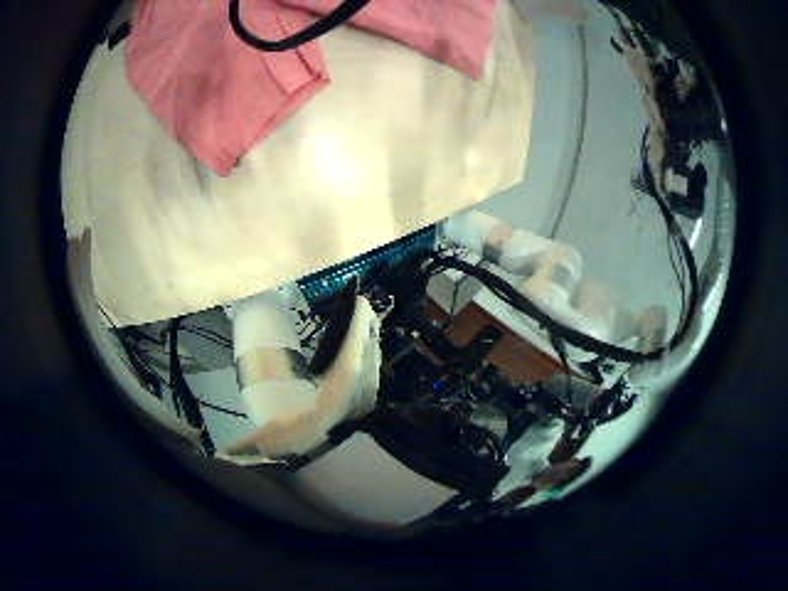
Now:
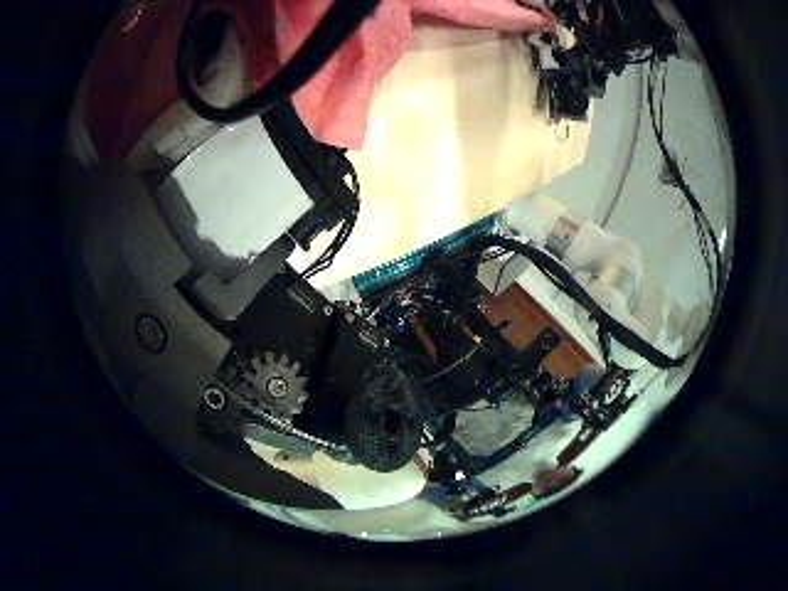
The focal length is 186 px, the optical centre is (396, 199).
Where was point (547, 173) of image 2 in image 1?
[482, 192]
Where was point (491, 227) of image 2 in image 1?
[431, 243]
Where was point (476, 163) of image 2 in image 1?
[406, 181]
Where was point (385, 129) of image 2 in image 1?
[326, 148]
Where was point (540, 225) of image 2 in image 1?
[476, 237]
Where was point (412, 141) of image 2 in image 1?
[348, 159]
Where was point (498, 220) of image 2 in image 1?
[438, 235]
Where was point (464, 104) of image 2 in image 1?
[393, 132]
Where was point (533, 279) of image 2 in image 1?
[489, 298]
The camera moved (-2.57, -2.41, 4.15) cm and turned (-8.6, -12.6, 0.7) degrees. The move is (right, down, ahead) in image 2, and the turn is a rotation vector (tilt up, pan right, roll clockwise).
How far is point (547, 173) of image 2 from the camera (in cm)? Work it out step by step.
Match in image 1: (482, 192)
Lens distortion: too large to triangulate
Depth by eye ≈ 32.9 cm
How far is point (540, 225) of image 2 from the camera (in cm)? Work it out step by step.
Match in image 1: (476, 237)
Lens distortion: too large to triangulate
Depth by eye ≈ 29.7 cm
